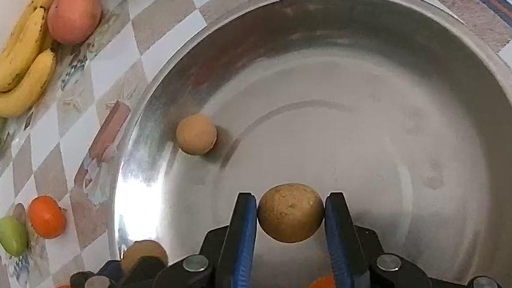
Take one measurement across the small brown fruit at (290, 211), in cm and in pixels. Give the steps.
Physical size: about 2.3 cm
Endpoints: (290, 183), (290, 242)
Size in the image = 242 - 183 = 59 px
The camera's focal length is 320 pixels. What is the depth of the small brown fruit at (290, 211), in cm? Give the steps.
Depth = focal length * physical size / size in the image = 320 * 2.3 / 59 = 12.5 cm
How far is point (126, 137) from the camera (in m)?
0.190
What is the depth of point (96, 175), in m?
0.238
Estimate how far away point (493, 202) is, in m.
0.123
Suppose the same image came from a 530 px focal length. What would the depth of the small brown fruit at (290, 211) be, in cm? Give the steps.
Depth = focal length * physical size / size in the image = 530 * 2.3 / 59 = 20.7 cm
